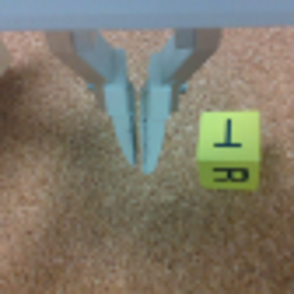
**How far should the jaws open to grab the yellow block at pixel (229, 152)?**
Maybe 34 mm.

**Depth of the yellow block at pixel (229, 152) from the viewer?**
Somewhere near 202 mm.

